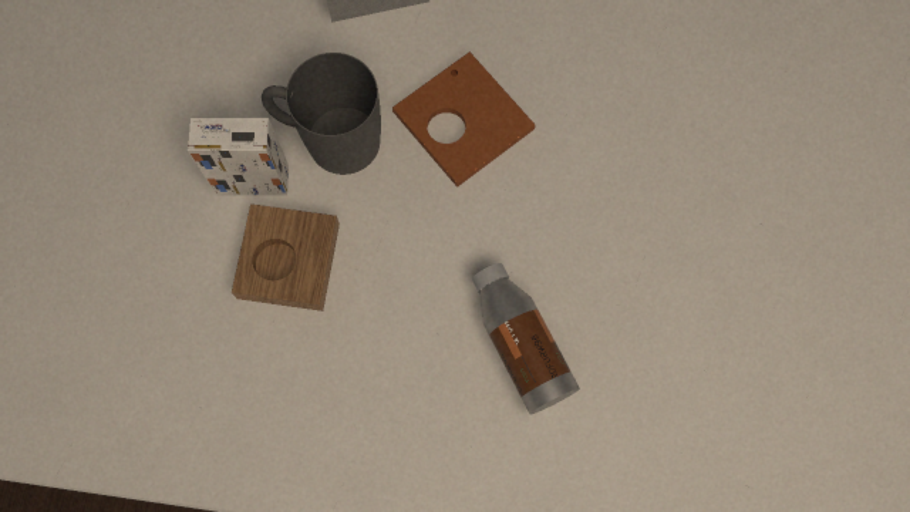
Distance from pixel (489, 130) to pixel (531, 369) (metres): 0.232
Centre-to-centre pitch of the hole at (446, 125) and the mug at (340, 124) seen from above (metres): 0.095
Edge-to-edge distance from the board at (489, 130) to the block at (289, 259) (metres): 0.105
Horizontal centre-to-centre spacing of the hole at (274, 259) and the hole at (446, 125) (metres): 0.199
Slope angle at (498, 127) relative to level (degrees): 0
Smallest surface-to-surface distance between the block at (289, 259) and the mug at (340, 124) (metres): 0.045
